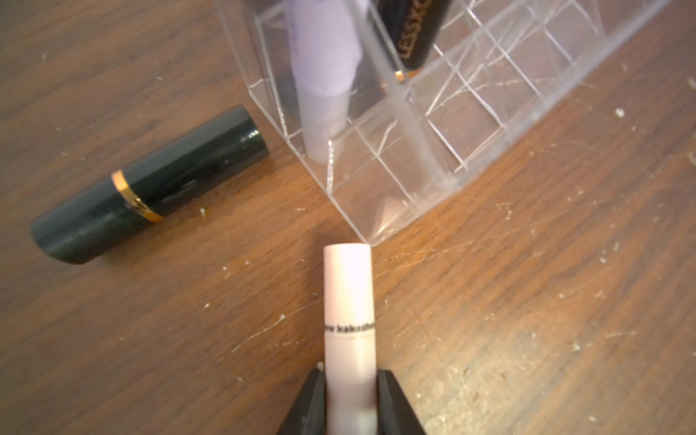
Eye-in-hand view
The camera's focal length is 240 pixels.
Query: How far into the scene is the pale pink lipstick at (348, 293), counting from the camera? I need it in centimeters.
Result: 8.6 centimetres
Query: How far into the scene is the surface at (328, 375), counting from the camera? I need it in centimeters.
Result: 8.5 centimetres
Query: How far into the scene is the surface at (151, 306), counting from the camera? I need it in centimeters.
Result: 9.7 centimetres
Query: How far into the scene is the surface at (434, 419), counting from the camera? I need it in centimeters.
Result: 10.1 centimetres
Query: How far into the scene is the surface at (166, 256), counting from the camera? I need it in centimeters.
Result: 10.1 centimetres
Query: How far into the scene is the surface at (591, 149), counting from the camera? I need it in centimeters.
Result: 13.3 centimetres
